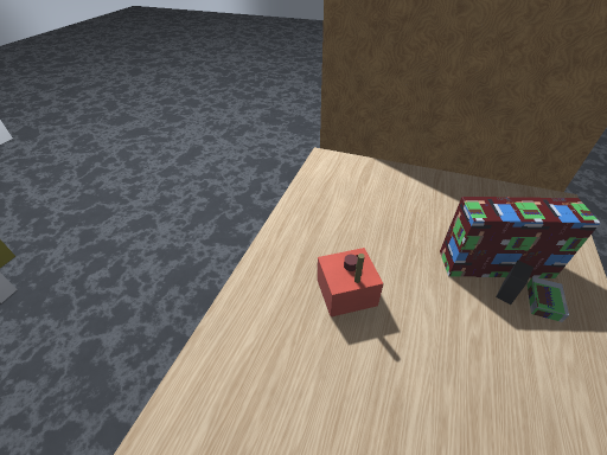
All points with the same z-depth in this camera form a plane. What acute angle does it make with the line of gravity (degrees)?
44 degrees

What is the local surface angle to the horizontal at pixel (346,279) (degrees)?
0 degrees

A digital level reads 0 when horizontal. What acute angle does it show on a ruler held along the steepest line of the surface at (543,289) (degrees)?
0 degrees

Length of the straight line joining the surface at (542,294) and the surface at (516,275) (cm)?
6.5 centimetres

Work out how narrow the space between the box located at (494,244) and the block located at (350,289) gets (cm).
14.1 centimetres

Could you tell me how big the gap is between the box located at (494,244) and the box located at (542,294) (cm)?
1.3 centimetres

